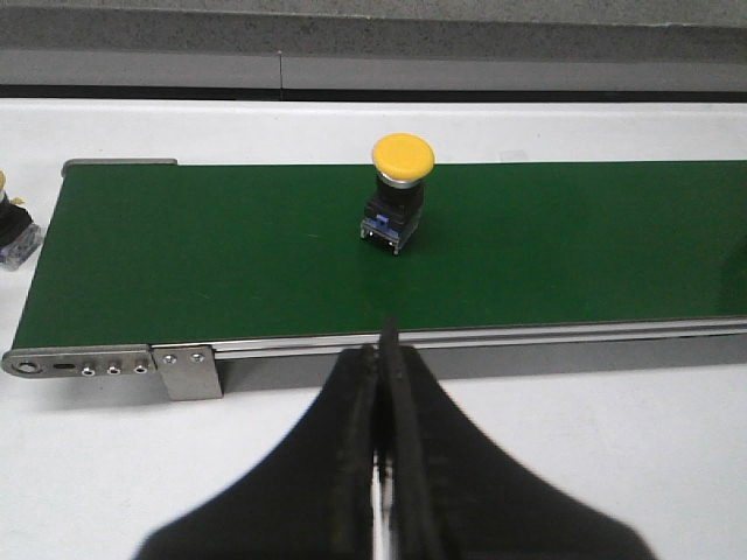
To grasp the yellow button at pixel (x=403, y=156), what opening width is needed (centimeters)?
roughly 3.5 cm
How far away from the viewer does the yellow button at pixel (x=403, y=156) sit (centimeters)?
roughly 33.1 cm
